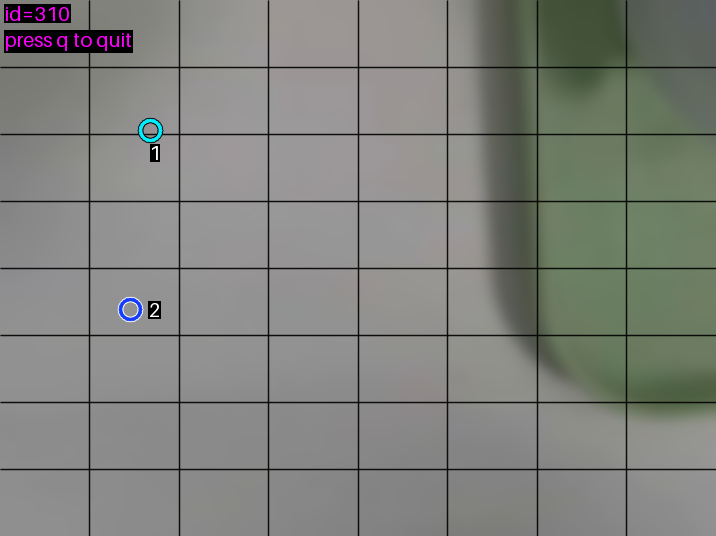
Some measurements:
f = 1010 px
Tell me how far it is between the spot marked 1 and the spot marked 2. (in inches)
1.7 in
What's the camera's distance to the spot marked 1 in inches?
9.5 in
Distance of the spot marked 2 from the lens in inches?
9.7 in
